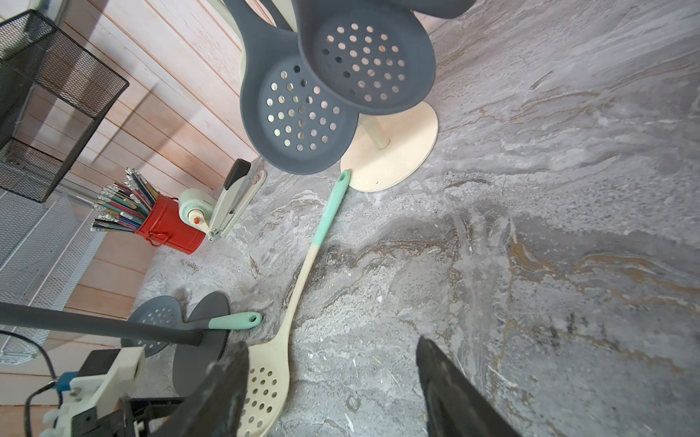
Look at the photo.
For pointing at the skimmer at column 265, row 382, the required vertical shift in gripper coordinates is down.
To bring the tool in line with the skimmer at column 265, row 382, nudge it left.
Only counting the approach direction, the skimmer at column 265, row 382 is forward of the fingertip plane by 10 centimeters.
